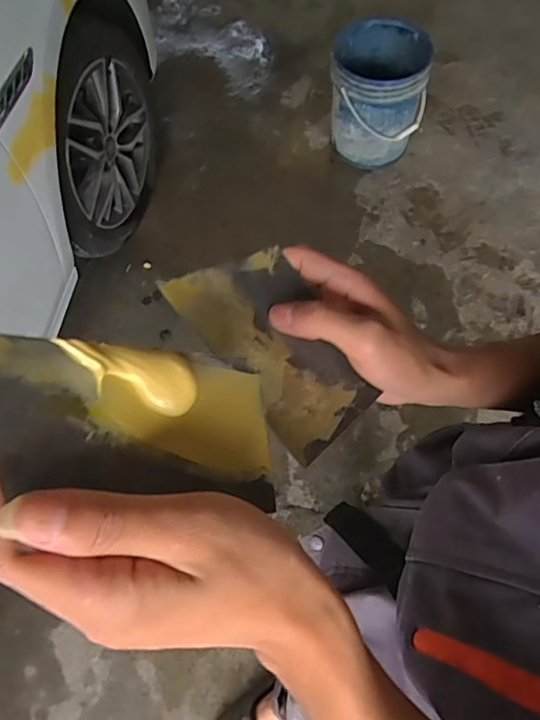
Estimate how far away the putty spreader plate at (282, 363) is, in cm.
30.4
